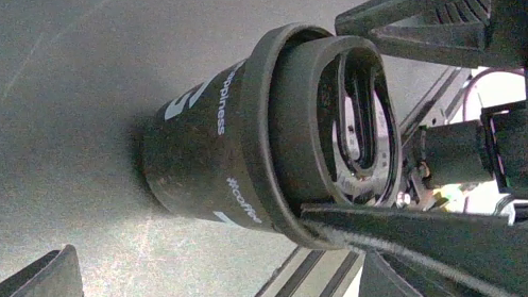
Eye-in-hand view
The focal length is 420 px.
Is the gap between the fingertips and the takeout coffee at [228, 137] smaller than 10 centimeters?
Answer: yes
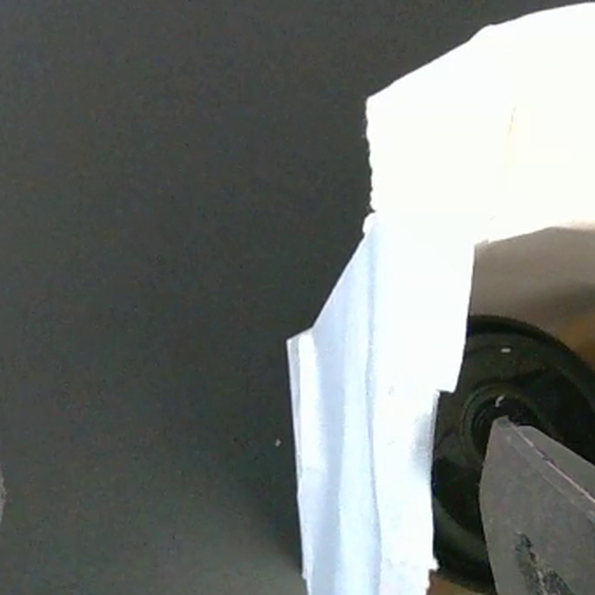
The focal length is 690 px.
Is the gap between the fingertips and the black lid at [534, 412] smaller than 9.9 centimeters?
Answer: no
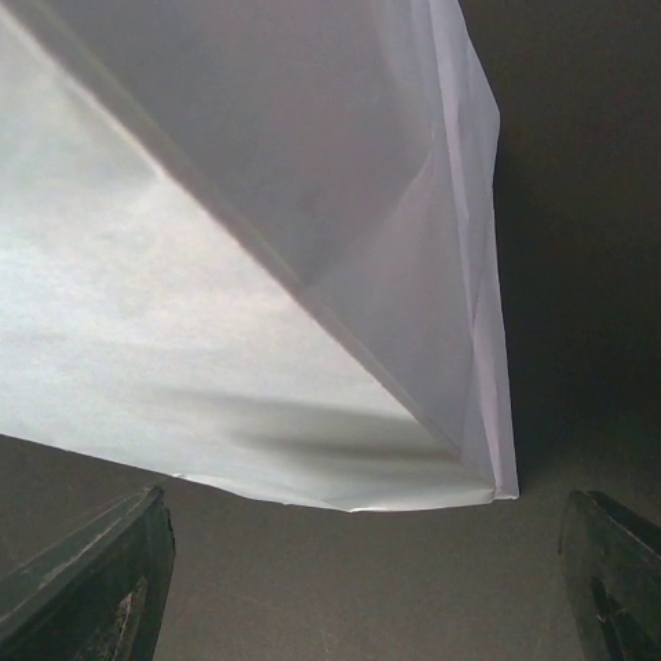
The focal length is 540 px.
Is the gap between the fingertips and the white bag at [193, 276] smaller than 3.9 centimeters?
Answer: no
